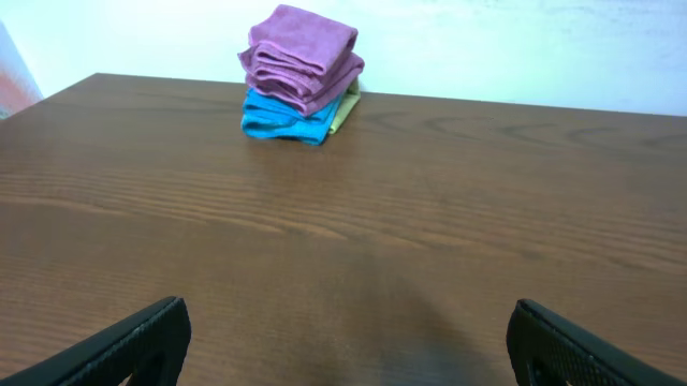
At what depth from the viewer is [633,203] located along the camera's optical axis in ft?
1.256

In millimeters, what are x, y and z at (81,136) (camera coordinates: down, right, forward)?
(-77, -358, 466)

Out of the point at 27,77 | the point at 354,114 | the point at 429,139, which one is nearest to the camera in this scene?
the point at 429,139

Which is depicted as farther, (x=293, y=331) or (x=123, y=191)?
(x=123, y=191)

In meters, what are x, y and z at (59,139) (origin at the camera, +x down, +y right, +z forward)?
(-0.071, -0.380, 0.457)

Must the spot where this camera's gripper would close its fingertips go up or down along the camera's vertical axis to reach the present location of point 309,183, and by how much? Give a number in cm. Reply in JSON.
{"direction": "up", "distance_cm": 4.5}

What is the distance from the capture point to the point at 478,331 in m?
0.260

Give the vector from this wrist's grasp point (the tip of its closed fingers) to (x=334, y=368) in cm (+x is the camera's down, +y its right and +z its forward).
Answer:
(8.5, -0.7, 14.1)

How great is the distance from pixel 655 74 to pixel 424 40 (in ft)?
1.211

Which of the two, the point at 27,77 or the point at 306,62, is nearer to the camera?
the point at 306,62

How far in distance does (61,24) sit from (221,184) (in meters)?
0.518

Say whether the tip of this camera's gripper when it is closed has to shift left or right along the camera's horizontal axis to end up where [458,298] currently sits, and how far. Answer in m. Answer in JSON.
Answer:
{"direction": "right", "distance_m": 0.092}

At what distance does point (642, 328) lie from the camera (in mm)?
264

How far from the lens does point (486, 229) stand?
0.344 m

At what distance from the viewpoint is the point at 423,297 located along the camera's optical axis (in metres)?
0.282

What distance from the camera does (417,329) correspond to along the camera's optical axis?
0.853 feet

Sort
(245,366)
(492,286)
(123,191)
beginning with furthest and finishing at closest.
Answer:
1. (123,191)
2. (492,286)
3. (245,366)

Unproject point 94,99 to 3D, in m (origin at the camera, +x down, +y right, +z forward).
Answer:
(-0.153, -0.406, 0.558)

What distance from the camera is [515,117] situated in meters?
0.541

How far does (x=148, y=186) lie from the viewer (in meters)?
0.386

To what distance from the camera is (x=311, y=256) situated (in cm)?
31.3

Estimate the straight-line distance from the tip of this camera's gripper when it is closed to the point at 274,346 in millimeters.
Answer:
177

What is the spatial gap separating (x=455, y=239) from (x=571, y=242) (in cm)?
11.2

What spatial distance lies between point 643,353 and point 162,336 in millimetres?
318

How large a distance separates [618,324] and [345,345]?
0.212m

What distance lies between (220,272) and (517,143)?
41.2 cm
